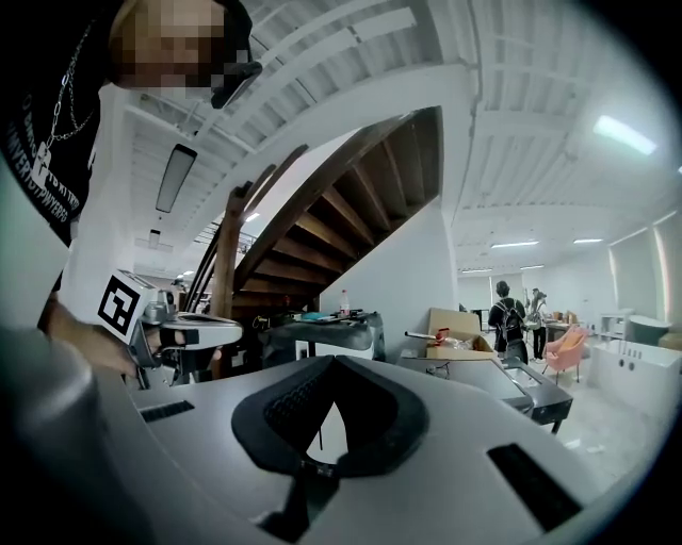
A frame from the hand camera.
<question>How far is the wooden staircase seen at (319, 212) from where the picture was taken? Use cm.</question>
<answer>124.5 centimetres</answer>
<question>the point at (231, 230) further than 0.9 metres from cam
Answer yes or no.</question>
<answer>yes</answer>
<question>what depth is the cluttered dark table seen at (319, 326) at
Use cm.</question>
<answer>90.7 centimetres</answer>
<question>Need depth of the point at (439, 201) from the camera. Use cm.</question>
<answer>173.8 centimetres</answer>
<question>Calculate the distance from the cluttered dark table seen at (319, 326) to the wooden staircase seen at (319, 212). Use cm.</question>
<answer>87.6 centimetres</answer>
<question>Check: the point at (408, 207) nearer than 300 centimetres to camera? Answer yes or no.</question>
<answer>yes</answer>
